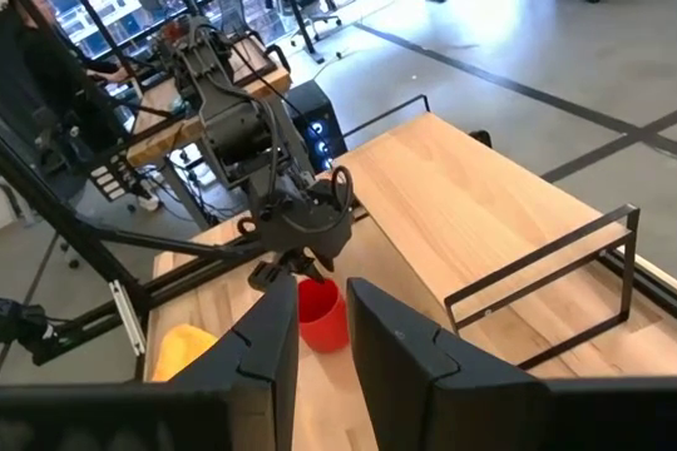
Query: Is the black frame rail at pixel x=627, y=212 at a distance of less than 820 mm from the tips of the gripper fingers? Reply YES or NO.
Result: YES
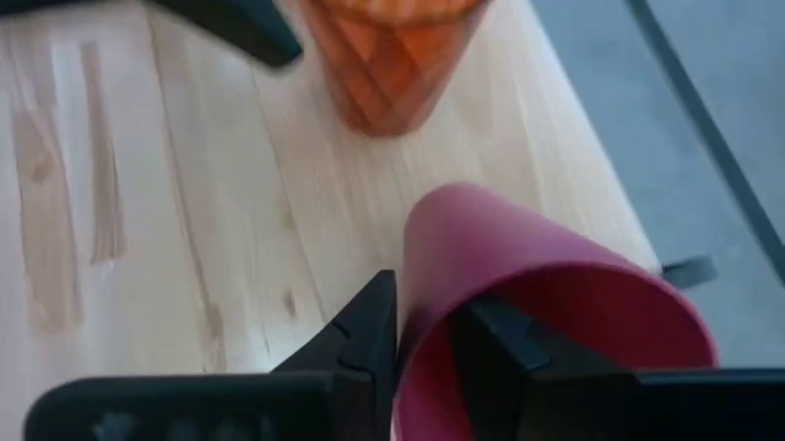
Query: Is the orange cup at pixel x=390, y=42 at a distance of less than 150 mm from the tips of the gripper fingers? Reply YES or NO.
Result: YES
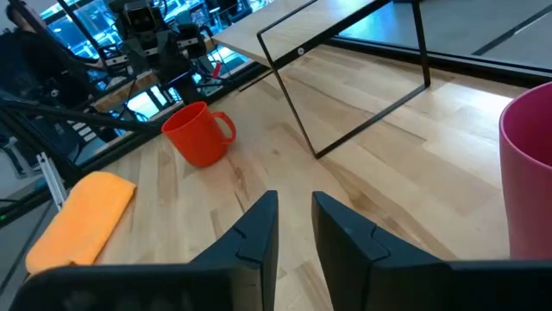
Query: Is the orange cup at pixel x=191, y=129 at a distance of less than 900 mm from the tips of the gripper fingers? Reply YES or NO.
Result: YES
